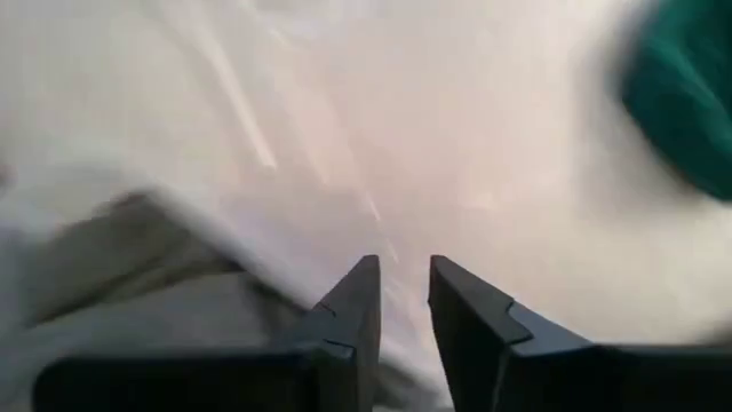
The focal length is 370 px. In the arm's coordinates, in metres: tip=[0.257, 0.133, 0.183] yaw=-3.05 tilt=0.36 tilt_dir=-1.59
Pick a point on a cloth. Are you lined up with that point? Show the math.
Cloth: pixel (677, 92)
Spot straight below the gripper: (376, 231)
Error right in the image: about 0.230 m
Error up in the image: about 0.107 m
Image right, in the arm's axes = (cos(yaw), sin(yaw)) = (cos(-3.05), sin(-3.05)) = (-0.996, -0.091)
Image up, in the arm's axes = (-sin(yaw), cos(yaw)) = (0.091, -0.996)
Move = error right * image right + error up * image up = 0.230 * (-0.996, -0.091) + 0.107 * (0.091, -0.996) = (-0.219, -0.128) m
Goal = tip + move = (0.257, 0.133) + (-0.219, -0.128) = (0.038, 0.005) m
Length of the move = sqrt((-0.219)^2 + (-0.128)^2) = 0.254 m
Lined up (within 0.02 m)? 0.254 >= 0.02, so no
